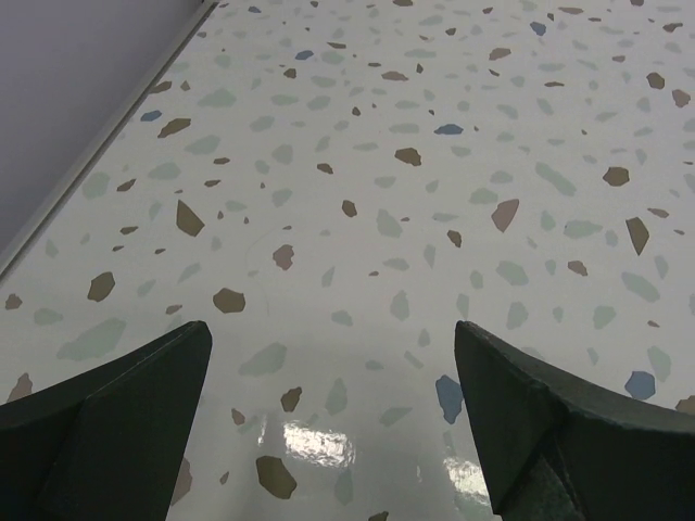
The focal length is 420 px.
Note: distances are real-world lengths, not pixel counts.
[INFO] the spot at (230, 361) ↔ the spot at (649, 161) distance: 28 cm
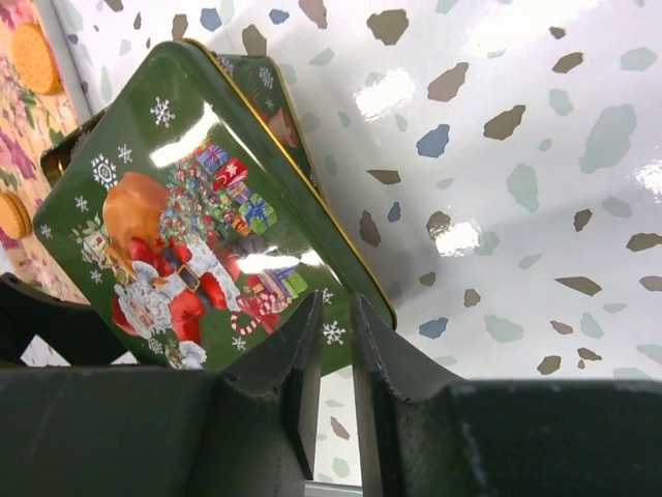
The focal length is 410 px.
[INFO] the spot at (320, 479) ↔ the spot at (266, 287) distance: 22 cm
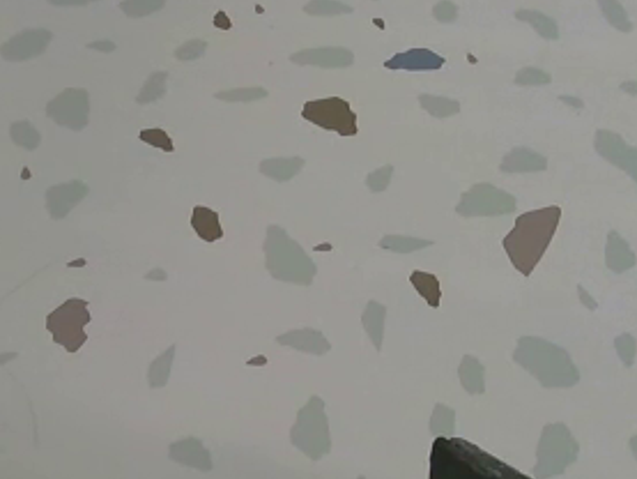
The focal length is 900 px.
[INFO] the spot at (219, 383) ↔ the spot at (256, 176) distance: 7 cm
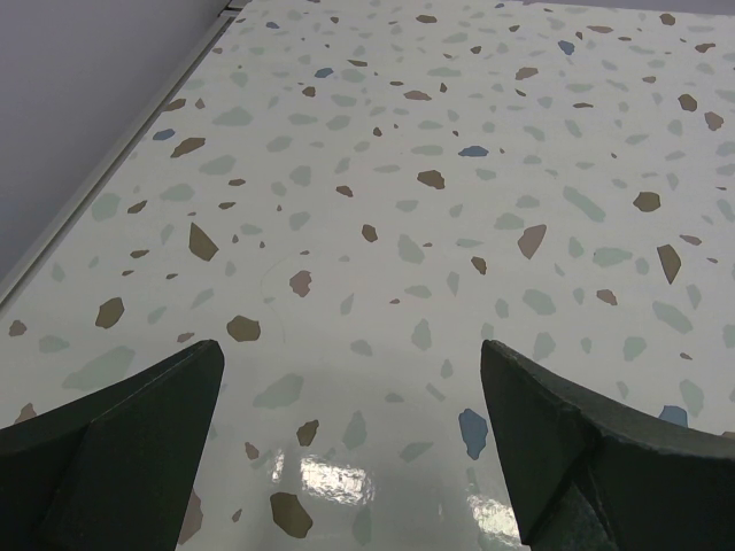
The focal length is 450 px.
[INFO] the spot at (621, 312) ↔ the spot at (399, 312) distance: 11 cm
